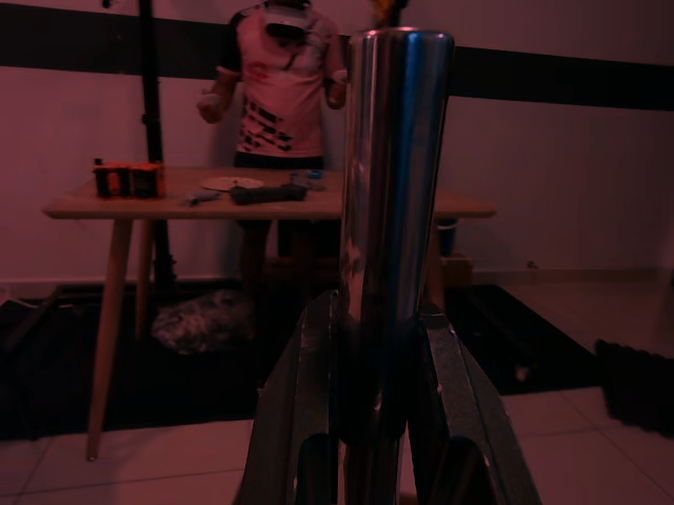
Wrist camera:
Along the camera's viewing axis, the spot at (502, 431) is 7cm out.
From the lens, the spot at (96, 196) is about 95cm away.
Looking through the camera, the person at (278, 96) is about 135cm away.
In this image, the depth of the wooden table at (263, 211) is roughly 94cm.
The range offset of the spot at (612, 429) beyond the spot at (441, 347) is 114cm.
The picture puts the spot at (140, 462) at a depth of 102cm.
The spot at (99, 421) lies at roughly 100cm from the camera.
